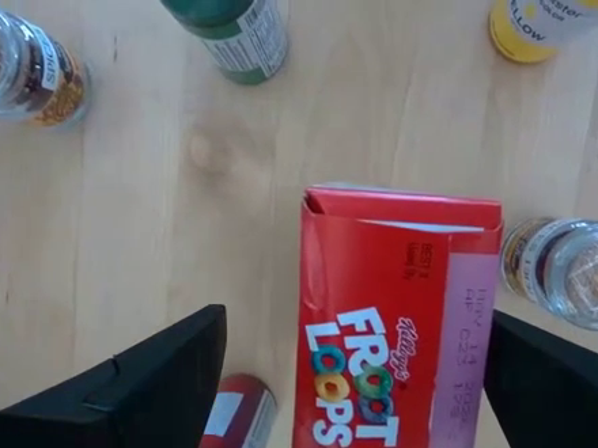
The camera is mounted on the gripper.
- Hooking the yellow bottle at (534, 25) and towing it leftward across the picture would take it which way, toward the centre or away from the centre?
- Toward the centre.
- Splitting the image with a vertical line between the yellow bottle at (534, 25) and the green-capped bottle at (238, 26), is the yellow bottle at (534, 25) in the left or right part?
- Right.
